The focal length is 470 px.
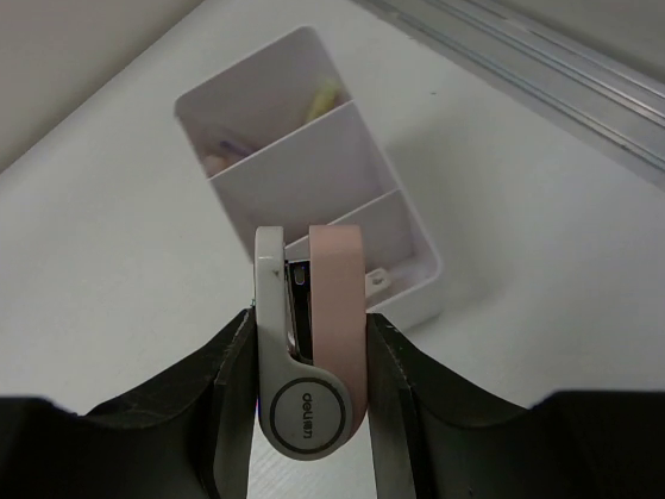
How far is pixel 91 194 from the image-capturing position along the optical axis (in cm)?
44.0

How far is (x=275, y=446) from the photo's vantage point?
123mm

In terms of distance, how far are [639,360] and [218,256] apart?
29.3cm

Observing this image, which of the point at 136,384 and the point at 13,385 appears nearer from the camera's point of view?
the point at 136,384

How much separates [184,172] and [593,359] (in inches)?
13.66

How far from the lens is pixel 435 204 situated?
0.347 metres

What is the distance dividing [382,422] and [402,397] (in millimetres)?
25

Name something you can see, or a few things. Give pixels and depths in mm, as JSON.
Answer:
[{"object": "white divided bin", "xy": [313, 170], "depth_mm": 289}]

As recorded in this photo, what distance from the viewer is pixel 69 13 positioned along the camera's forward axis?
443 millimetres

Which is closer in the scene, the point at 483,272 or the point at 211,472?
the point at 211,472

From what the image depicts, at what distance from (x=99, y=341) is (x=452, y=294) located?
0.916ft

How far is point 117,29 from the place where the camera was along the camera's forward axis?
483mm

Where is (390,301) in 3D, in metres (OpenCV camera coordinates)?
(0.032, 0.029, 0.260)

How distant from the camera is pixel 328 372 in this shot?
125 millimetres

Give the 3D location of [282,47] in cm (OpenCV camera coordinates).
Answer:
(-2.8, -11.4, 26.4)

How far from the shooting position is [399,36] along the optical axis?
1.385 ft

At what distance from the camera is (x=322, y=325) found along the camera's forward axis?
12.7 cm
